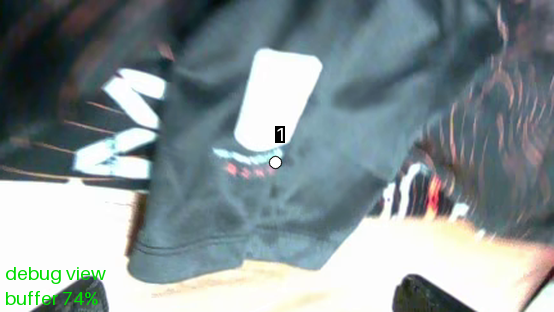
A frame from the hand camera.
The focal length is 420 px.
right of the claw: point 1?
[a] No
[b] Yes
b
